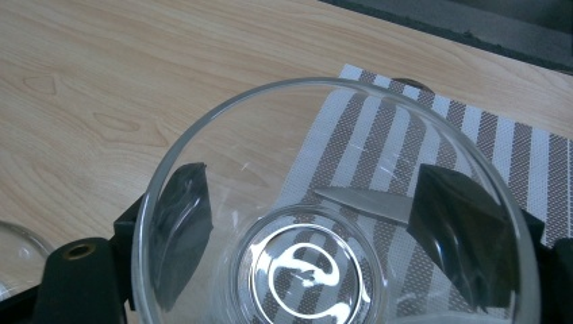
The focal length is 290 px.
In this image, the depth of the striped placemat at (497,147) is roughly 19.5 cm.
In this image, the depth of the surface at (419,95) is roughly 21.6 cm.
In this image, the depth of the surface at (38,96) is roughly 20.9 cm.
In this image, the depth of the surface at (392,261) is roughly 15.2 cm.
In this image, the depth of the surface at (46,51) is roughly 23.1 cm.
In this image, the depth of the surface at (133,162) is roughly 18.5 cm.
